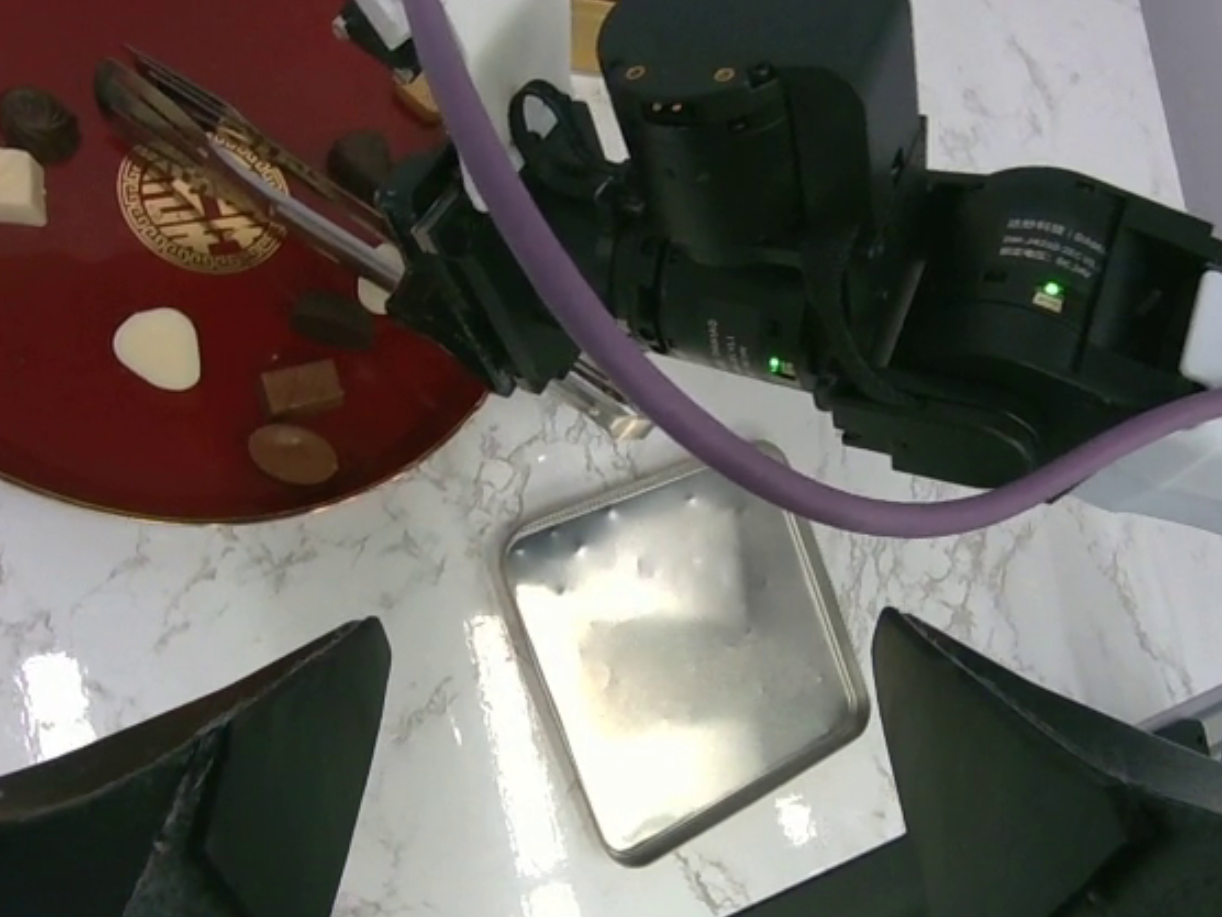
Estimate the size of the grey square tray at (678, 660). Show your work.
True size ≈ 19.0 cm
Edge pixels: (624, 481), (742, 805)
Size in the image = √((742 − 624)² + (805 − 481)²) = 345 px
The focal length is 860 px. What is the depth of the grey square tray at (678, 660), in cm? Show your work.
Depth = focal length × true size ÷ size in the image = 860 × 19.0 ÷ 345 = 47.4 cm
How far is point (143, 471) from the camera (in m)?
0.362
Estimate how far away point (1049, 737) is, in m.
0.090
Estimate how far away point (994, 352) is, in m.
0.213
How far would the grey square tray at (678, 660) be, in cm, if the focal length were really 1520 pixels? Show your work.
Depth = focal length × true size ÷ size in the image = 1520 × 19.0 ÷ 345 = 83.7 cm
